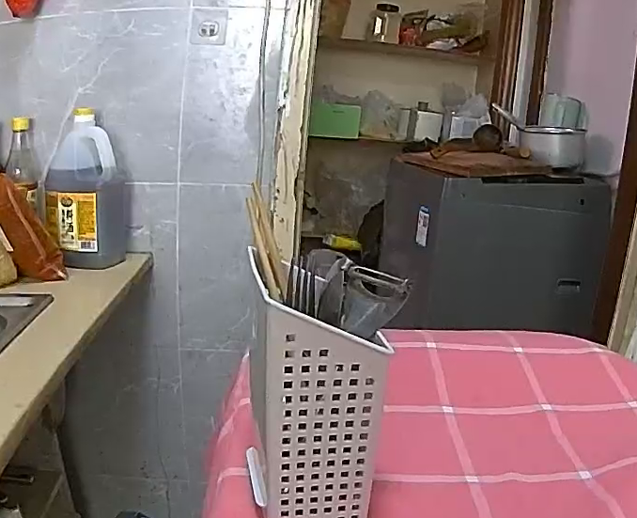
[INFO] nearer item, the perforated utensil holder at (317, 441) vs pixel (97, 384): the perforated utensil holder at (317, 441)
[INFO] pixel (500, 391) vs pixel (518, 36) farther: pixel (518, 36)
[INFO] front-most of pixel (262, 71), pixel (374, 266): pixel (262, 71)
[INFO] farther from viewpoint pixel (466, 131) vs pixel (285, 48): pixel (466, 131)
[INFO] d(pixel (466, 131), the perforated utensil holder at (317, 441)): 194.3 centimeters
